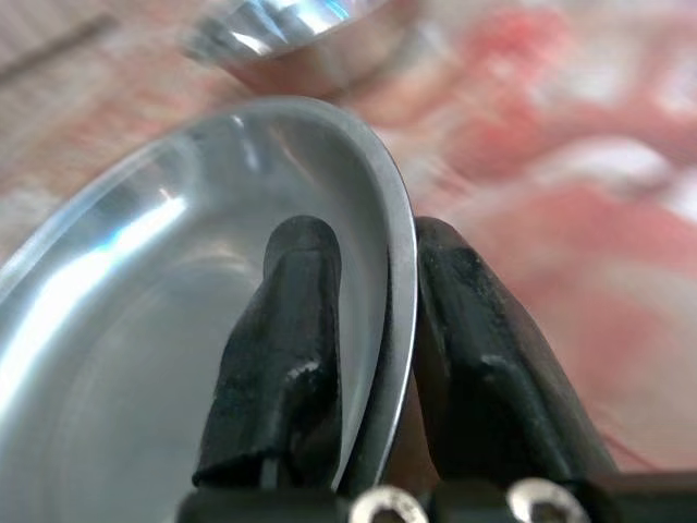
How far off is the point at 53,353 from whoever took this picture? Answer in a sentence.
The depth of the point at 53,353 is 17.4 cm.
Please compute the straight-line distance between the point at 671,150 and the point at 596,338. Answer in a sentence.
Measured in 3D, the distance from the point at 671,150 to the point at 596,338 is 6.5 cm.
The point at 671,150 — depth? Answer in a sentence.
From the lens, the point at 671,150 is about 12.5 cm away.
